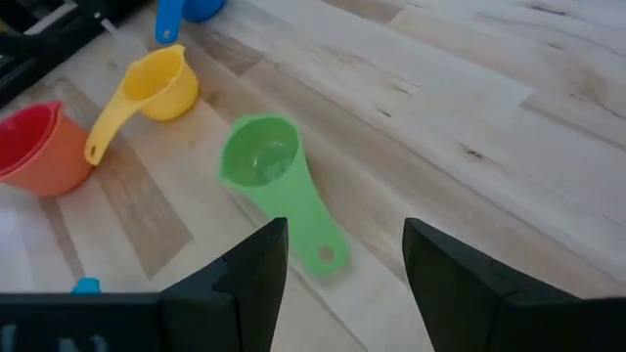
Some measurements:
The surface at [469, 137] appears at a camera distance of 24cm.
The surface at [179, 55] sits 32cm from the camera.
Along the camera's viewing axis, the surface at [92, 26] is 46cm out.
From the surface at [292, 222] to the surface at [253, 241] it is 12cm.
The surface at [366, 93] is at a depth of 28cm.
